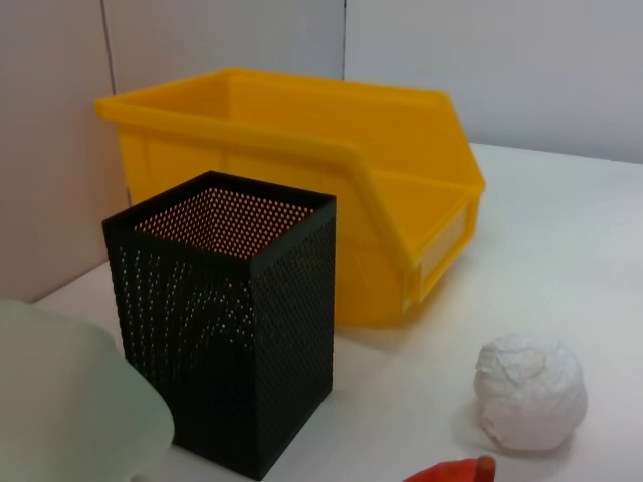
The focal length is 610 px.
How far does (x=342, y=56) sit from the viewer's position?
0.754 metres

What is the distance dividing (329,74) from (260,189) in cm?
48.4

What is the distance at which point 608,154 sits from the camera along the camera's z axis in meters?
0.690

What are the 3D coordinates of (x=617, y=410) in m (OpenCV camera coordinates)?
(0.150, 0.083, 0.307)

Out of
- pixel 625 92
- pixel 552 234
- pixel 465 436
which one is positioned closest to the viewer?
pixel 465 436

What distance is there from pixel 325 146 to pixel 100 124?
18.6 cm

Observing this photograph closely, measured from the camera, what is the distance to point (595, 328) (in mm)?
371

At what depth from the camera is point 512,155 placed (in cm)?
67.2

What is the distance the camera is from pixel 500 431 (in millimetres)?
274

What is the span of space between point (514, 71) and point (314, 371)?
52.1 centimetres

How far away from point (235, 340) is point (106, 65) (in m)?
0.260

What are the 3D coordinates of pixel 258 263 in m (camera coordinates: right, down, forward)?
(-0.020, 0.007, 0.221)

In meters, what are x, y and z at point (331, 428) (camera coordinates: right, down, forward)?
(0.008, 0.089, 0.295)

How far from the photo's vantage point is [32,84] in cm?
36.4

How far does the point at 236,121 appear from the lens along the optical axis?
0.492 metres

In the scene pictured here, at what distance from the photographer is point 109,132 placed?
425 millimetres

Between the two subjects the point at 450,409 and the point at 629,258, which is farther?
the point at 629,258

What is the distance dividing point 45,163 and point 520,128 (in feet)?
1.729

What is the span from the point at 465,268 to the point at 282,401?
0.711ft

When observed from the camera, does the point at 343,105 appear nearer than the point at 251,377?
No

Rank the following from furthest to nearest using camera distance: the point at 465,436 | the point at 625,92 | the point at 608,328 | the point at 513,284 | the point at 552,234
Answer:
the point at 625,92 > the point at 552,234 > the point at 513,284 > the point at 608,328 > the point at 465,436

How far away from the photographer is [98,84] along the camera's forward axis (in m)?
0.410

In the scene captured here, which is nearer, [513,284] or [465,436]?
[465,436]
